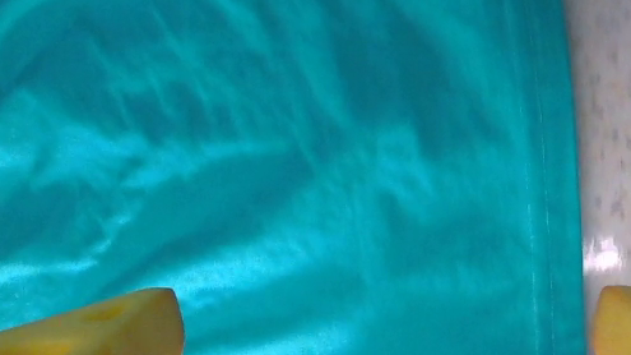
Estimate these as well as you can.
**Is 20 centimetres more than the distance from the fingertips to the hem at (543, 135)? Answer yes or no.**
Yes

